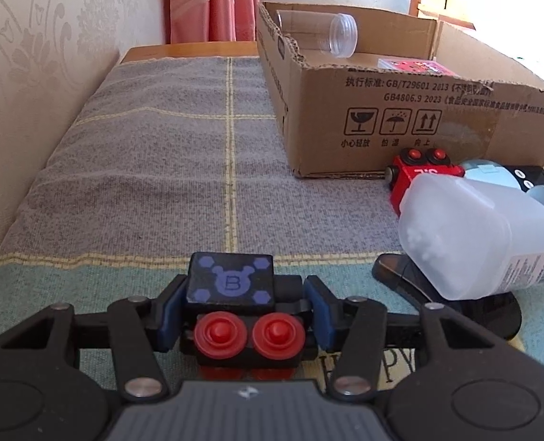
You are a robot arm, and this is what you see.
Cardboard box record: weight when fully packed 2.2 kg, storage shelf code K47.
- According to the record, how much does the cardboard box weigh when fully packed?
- The cardboard box weighs 2.2 kg when fully packed.
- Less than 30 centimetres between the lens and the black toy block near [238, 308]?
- Yes
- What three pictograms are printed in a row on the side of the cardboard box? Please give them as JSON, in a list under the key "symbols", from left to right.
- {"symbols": ["glass", "umbrella", "upward arrows"]}
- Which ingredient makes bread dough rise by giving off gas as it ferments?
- Yeast
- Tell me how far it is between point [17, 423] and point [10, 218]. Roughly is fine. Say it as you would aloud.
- Twenty centimetres
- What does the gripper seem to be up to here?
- Grasping a small toy block
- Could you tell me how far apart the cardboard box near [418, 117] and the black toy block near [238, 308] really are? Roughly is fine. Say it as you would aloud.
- Sixteen centimetres
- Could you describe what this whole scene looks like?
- A grey and teal cloth with pale stitched-looking lines covers a surface, with an open cardboard box standing towards the back right. Near the box are a red piece with dark knobs, a translucent pale container and a black elongated object. In the foreground there is a small dark block with two red round bumps, close to black mechanical parts.
